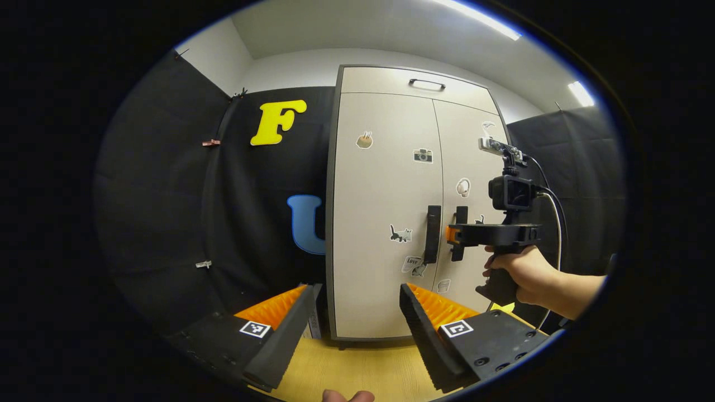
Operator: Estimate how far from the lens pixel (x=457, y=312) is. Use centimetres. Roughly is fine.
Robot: 8
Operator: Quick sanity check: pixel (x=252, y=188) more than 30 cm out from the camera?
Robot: yes
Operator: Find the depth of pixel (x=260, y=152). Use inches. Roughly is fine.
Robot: 30
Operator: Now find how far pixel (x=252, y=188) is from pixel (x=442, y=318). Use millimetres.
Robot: 917
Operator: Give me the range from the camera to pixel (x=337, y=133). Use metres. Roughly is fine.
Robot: 0.40
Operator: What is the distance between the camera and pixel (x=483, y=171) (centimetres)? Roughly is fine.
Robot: 40
